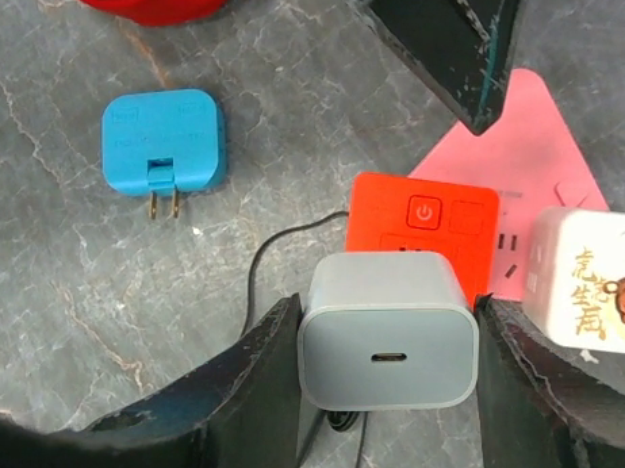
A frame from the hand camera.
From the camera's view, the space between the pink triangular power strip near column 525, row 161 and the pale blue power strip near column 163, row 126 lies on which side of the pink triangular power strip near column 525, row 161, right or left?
left
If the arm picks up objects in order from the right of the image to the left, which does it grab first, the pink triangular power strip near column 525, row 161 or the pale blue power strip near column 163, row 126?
the pink triangular power strip
